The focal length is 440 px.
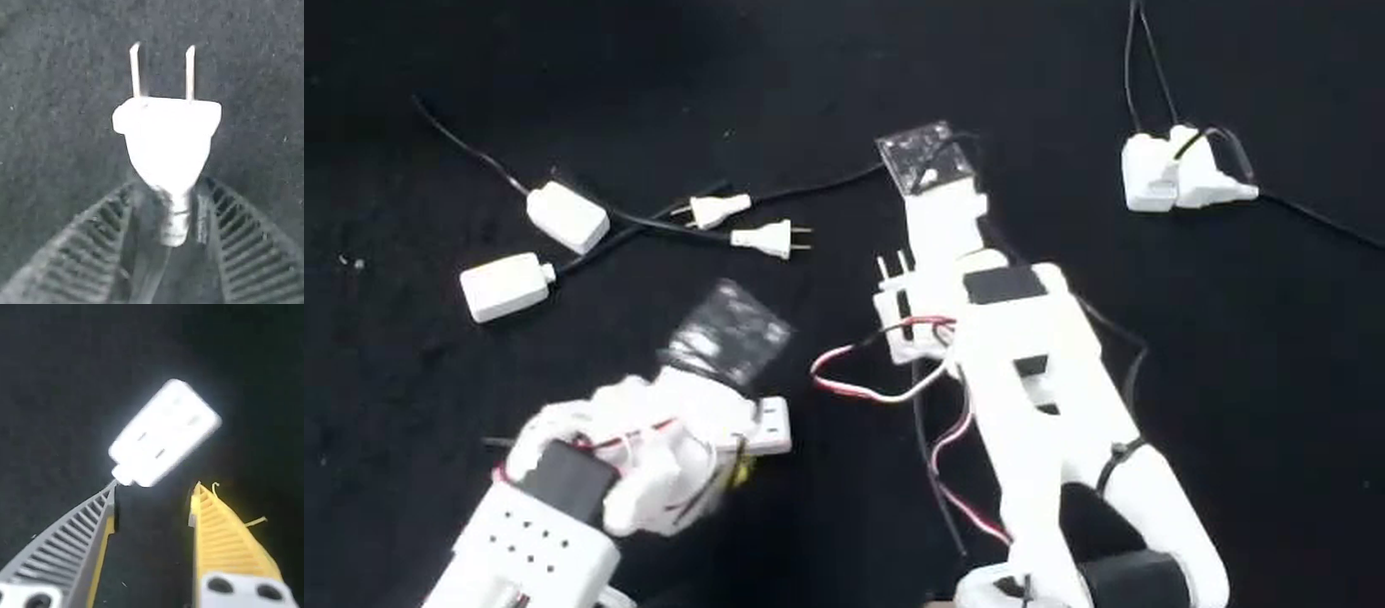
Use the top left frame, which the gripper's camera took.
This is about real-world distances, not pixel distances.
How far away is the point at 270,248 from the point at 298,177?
0.06 meters

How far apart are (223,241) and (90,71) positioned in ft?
0.26

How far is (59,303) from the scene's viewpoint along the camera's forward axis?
0.08m

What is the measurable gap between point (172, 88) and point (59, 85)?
0.123 ft

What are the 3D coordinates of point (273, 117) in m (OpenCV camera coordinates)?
(0.040, -0.011, 0.145)

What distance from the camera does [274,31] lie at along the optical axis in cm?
14.0

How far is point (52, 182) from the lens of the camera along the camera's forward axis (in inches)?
6.16

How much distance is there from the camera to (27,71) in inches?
5.93

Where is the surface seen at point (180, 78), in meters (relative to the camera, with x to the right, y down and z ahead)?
(0.009, -0.024, 0.146)

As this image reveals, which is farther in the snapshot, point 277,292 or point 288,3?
point 288,3

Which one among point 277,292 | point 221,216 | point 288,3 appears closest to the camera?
point 277,292

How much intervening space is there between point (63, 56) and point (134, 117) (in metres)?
0.06

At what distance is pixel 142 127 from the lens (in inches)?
4.04

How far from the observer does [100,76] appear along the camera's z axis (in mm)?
148

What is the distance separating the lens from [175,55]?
0.14 metres

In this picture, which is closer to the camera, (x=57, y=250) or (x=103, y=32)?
(x=57, y=250)

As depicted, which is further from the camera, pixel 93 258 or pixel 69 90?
pixel 69 90

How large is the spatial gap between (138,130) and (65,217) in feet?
0.22

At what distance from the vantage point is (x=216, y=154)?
0.15 meters

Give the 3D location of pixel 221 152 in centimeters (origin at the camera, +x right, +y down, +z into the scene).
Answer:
(2.3, 0.0, 14.8)

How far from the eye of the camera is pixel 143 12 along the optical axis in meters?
0.14

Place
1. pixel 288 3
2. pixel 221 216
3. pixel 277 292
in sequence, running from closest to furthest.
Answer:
1. pixel 277 292
2. pixel 221 216
3. pixel 288 3
